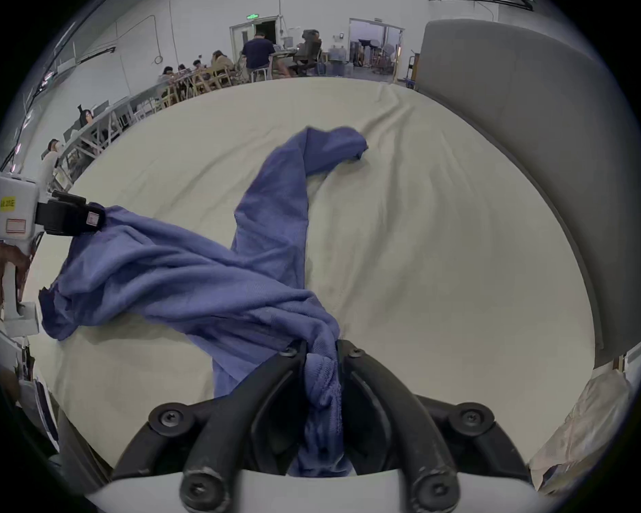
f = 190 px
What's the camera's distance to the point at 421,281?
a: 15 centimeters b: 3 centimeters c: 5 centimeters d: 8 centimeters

a: 15 centimeters

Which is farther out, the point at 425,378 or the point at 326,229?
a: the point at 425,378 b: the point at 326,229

b: the point at 326,229

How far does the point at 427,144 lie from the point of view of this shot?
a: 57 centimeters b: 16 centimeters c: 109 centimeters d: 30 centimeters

d: 30 centimeters

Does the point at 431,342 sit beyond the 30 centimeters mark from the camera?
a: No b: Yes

a: No

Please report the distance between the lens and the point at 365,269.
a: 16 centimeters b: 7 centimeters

a: 16 centimeters

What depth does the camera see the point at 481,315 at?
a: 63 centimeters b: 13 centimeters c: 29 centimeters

b: 13 centimeters

